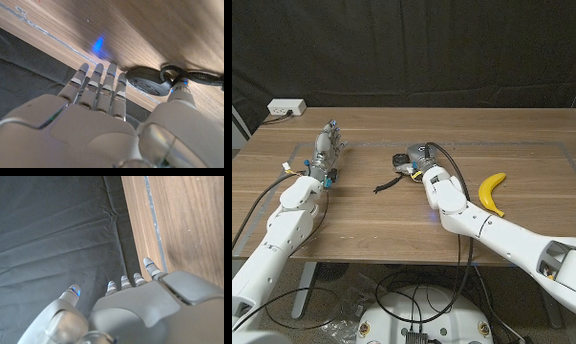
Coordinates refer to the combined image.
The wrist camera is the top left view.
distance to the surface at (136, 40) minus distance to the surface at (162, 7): 3.9 centimeters
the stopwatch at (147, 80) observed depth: 12.9 centimeters
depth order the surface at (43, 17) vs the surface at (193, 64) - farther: the surface at (43, 17)
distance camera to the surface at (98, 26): 11.1 centimeters
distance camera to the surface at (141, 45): 10.8 centimeters
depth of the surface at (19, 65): 39.2 centimeters
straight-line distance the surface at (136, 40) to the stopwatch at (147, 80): 4.7 centimeters
